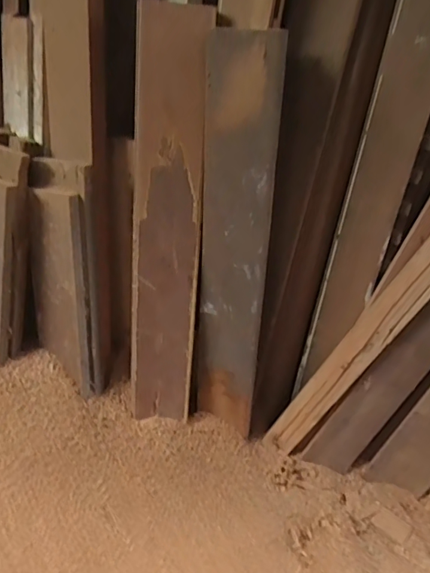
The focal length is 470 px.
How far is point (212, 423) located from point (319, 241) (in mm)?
494

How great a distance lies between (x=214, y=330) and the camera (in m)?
1.014

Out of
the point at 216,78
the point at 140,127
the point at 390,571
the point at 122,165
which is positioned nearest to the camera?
the point at 216,78

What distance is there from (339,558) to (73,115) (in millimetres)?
1055

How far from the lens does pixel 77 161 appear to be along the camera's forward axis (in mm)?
882

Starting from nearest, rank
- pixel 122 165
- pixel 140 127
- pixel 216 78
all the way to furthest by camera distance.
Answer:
1. pixel 216 78
2. pixel 140 127
3. pixel 122 165

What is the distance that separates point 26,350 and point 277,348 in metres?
0.560

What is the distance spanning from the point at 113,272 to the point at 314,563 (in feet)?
2.485

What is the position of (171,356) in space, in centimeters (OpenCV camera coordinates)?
(-9.4, 15.1, 101.9)

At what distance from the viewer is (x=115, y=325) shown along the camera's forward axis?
3.558 ft

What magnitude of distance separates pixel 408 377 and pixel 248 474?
1.391 ft

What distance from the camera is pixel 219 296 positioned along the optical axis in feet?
3.174

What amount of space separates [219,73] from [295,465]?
0.868m

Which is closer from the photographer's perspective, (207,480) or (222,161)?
(222,161)

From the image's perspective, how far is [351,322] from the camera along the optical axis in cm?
105.6

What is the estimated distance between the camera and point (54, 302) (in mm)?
979

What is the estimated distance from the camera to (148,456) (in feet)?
3.500

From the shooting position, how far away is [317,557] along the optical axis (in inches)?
40.12

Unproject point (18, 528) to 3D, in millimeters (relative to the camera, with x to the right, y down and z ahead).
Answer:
(-398, 492, 957)

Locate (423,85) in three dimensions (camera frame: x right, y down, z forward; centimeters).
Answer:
(30.2, -29.1, 69.0)

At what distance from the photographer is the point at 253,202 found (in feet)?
2.791

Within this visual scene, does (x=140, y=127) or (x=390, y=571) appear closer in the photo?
(x=140, y=127)
